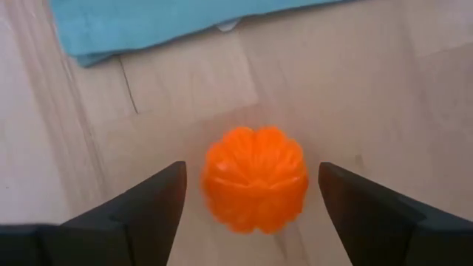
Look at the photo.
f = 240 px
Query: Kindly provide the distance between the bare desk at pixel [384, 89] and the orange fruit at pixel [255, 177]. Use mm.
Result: 95 mm.
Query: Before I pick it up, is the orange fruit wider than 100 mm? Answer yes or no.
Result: No.
